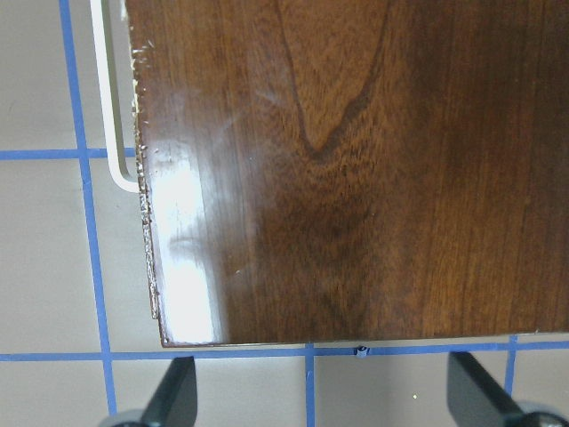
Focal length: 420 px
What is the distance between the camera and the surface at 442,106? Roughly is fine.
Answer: I'd say 8 inches.
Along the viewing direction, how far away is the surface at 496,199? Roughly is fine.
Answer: Maybe 9 inches.
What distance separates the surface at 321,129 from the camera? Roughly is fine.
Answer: I'd estimate 8 inches.
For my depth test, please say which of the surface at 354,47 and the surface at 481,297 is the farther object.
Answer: I'd go with the surface at 481,297.
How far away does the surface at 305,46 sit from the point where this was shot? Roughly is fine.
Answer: Its depth is about 8 inches.
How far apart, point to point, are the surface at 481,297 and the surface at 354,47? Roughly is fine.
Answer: 6 inches or so.
